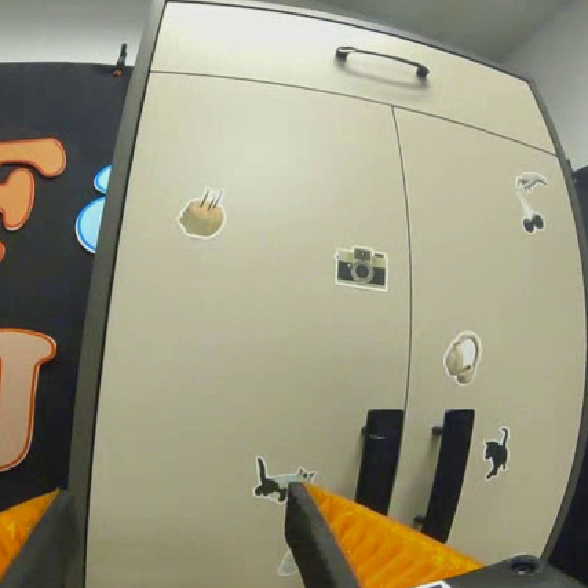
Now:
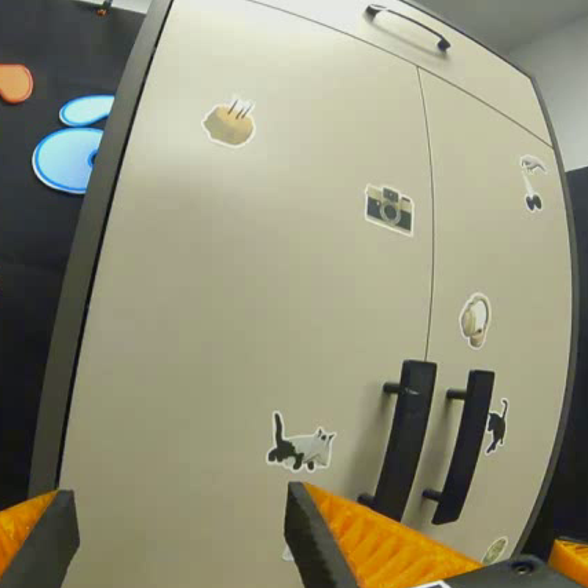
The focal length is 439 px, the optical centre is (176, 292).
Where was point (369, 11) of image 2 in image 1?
[339, 56]
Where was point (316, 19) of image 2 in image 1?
[282, 82]
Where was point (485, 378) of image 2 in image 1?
[464, 416]
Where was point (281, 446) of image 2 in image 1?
[265, 483]
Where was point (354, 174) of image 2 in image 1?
[324, 240]
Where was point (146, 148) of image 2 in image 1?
[133, 245]
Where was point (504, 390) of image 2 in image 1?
[501, 420]
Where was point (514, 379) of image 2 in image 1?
[512, 407]
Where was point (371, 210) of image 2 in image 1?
[341, 273]
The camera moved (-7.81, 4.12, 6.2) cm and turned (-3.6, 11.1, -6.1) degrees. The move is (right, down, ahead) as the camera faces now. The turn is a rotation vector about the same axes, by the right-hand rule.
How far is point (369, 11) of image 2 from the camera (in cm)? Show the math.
Match in image 1: (339, 56)
Lens distortion: too large to triangulate
Depth by eye ~ 36.8 cm
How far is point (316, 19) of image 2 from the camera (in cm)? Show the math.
Match in image 1: (282, 82)
Lens distortion: too large to triangulate
Depth by eye ~ 34.4 cm
